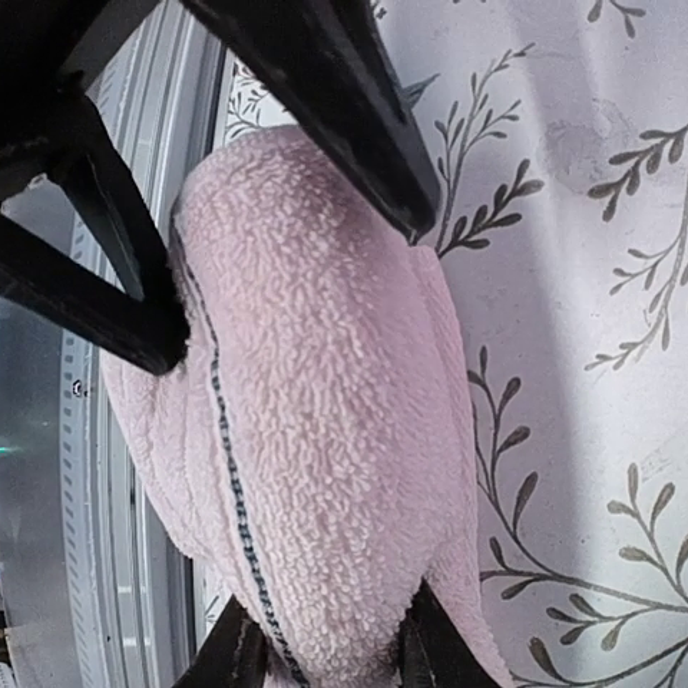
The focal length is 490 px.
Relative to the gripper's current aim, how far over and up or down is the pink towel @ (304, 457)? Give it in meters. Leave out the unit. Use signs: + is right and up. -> -0.005, 0.041
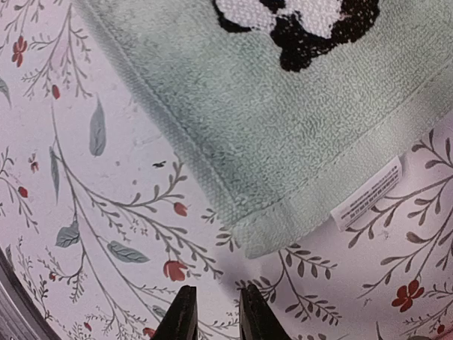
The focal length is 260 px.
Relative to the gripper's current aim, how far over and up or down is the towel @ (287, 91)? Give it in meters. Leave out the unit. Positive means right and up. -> 0.022, 0.075
